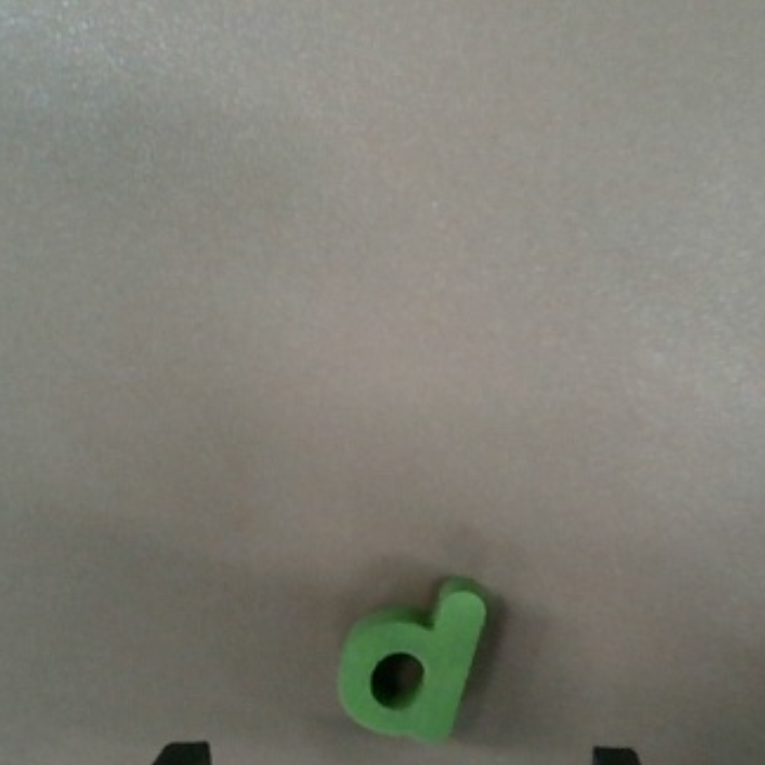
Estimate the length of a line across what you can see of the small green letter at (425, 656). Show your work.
Actual size ~ 2.3 cm
Edge pixels: (350, 633), (467, 670)
Size in the image = sqrt((467 - 350)**2 + (670 - 633)**2) = 123 px
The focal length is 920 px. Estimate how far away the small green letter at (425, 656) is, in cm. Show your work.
Distance from the camera = focal length * actual size / size in the image = 920 * 2.3 / 123 = 17.2 cm
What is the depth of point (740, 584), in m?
0.18
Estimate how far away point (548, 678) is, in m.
0.18
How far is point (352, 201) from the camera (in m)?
0.16
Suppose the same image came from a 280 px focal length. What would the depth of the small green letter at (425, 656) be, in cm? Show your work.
Distance from the camera = focal length * actual size / size in the image = 280 * 2.3 / 123 = 5.2 cm
